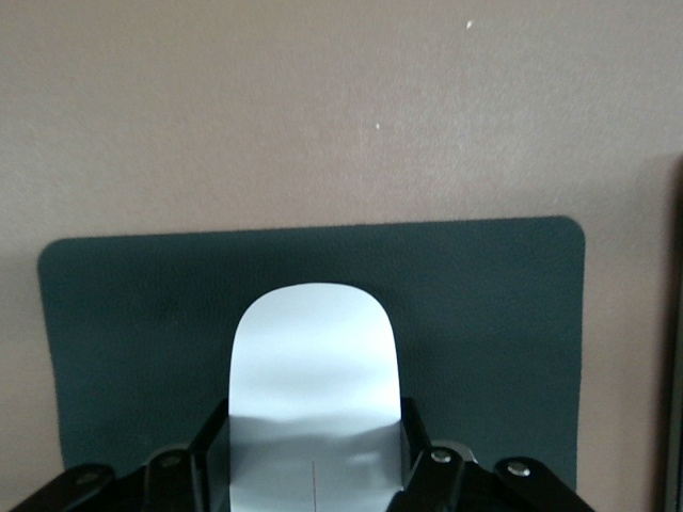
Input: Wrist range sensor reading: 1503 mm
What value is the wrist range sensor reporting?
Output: The wrist range sensor is reporting 1503 mm.
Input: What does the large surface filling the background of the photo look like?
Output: It is a plain, smooth, beige-brown surface.
Input: Looking at this photo, what's the depth of the white mouse near [315, 383] in cm? No need to be exact. Return JSON.
Output: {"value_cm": 13}
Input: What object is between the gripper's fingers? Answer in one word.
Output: Mouse
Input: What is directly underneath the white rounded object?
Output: The white rounded object is over a dark green mat with rounded corners.
Input: Report the point-to-point distance between pixel [322, 83] and the white mouse near [315, 383]. [cm] No need to be exact. Return JSON.
Output: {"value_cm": 10}
